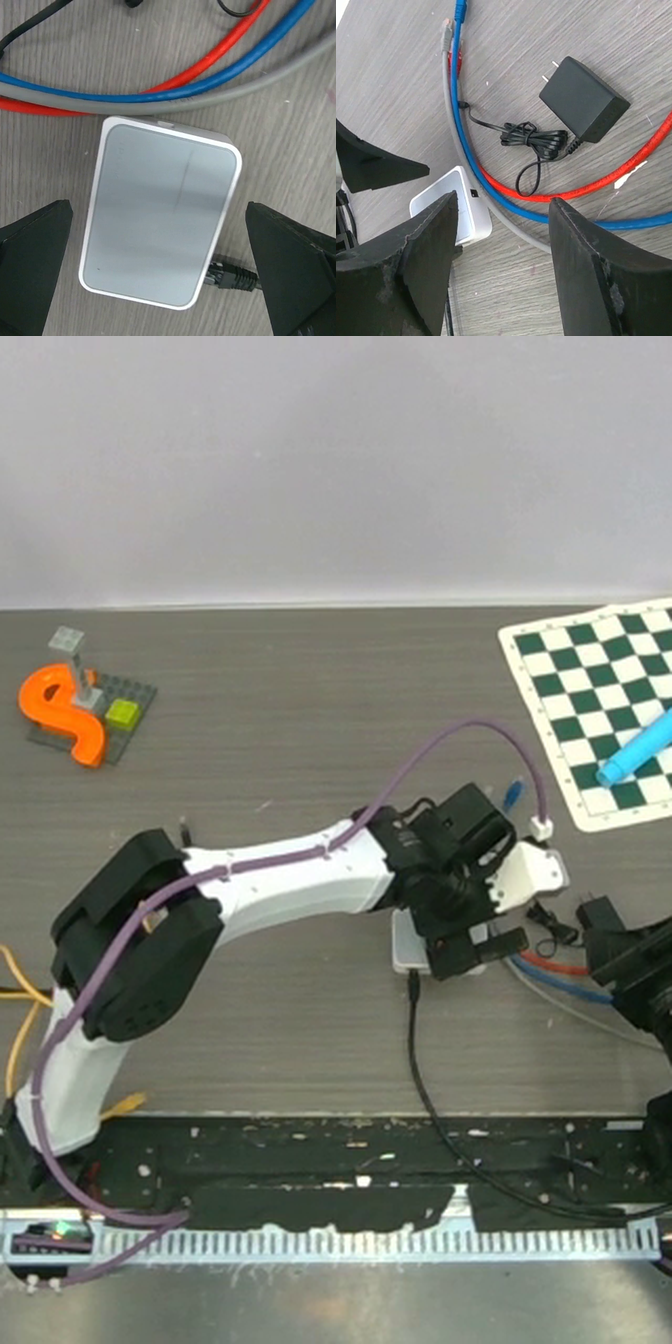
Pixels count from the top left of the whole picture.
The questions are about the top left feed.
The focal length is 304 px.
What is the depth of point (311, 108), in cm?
15.8
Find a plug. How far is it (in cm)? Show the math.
Location: (227, 274)
Edges: (232, 288), (235, 266)
Size in the image = sqrt((235 - 232)^2 + (288 - 266)^2) = 22 px
Actual size: about 1.3 cm
Distance = focal length * actual size / size in the image = 304 * 1.3 / 22 = 18.0 cm
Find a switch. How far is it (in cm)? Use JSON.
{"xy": [160, 210], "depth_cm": 15.5}
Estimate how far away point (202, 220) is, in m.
0.156
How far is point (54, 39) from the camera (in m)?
0.151
